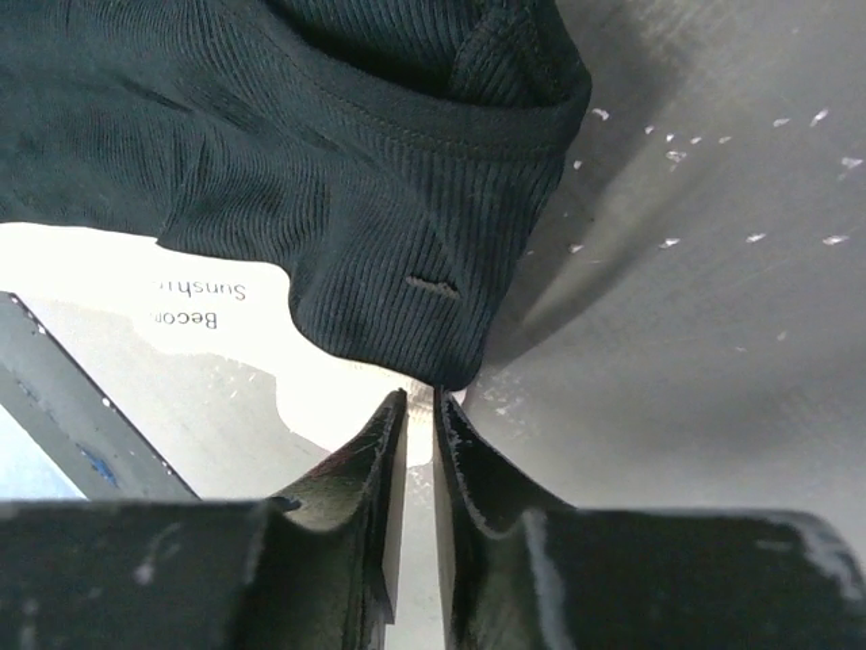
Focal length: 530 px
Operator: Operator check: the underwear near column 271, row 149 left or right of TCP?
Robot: left
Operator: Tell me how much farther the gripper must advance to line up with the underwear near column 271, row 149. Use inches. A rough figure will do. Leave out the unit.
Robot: 2
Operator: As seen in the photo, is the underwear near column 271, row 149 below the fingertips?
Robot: no
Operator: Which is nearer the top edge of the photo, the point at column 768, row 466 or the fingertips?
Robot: the fingertips
